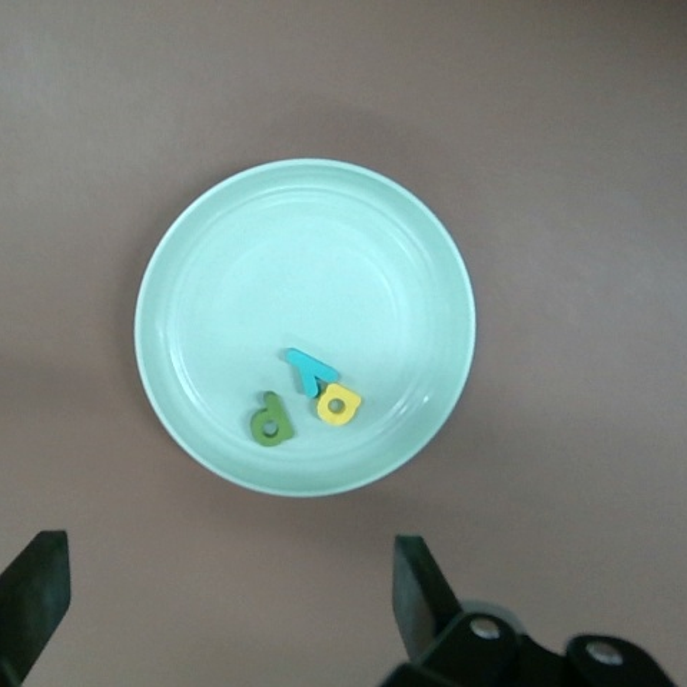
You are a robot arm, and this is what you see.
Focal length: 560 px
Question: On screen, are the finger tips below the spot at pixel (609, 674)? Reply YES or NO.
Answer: NO

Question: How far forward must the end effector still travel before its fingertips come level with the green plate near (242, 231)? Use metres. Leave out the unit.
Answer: 0.177

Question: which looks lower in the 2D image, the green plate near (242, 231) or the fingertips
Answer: the fingertips

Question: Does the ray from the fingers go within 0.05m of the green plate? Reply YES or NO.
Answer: NO

